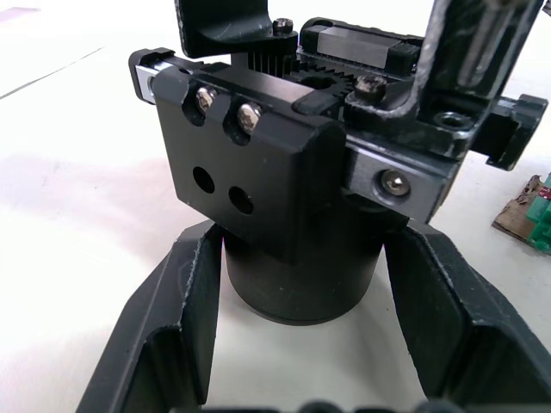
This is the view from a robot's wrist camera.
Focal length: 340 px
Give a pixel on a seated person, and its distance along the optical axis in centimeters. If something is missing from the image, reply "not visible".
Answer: not visible
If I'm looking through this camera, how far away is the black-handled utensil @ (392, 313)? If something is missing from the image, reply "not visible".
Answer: not visible
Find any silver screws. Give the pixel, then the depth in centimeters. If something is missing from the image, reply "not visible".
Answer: (249, 118), 5.9 cm
